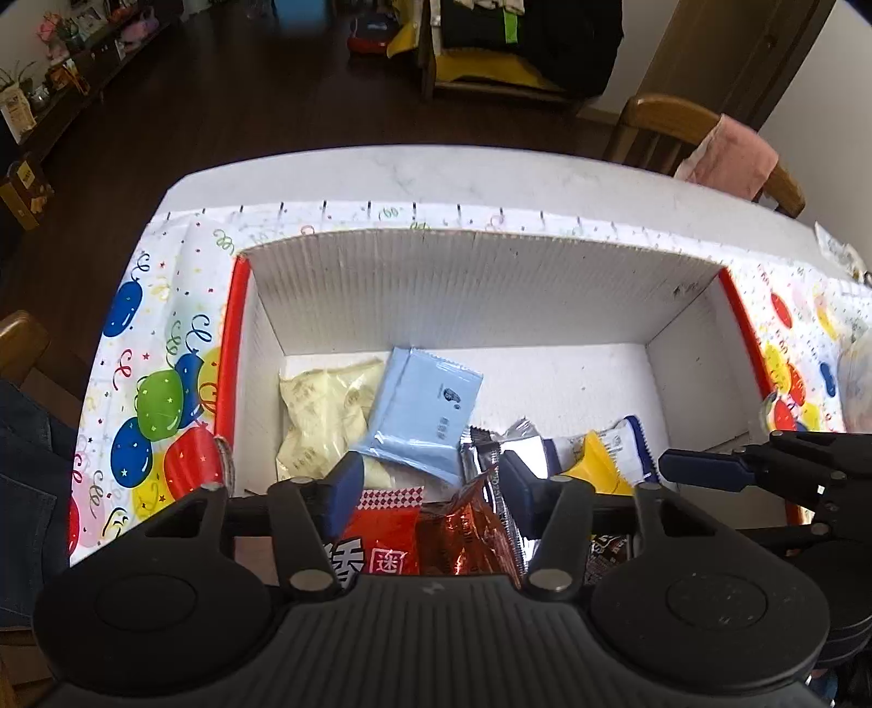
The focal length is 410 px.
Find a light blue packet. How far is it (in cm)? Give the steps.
Location: (425, 402)
Edge pixels: (376, 396), (464, 427)
Size in the image = √((464 − 376)² + (427 − 396)²) = 93 px
Physical size ≈ 5.4 cm
Depth = focal length × physical size ÷ size in the image = 410 × 5.4 ÷ 93 = 23.8 cm
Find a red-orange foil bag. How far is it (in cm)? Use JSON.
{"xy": [461, 537], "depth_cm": 17.9}
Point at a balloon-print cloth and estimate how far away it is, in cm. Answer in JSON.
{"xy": [143, 453], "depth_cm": 22.1}
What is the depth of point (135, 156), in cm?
135.2
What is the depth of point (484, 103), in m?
1.648
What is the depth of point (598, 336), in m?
0.281
